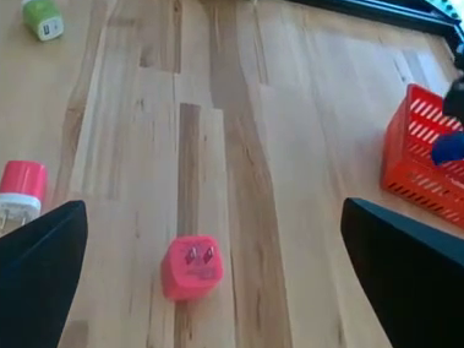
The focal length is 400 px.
Query: In image pixels, stepping by dx = x of the block at pixel (463, 148) minus x of the pink adapter at pixel (192, 265) moves you which way, left or right?
(a) right
(b) left
Result: (a) right
Query: Shove the block at pixel (463, 148) away from the pink adapter at pixel (192, 265): does it go left or right in this picture?
(a) right
(b) left
Result: (a) right
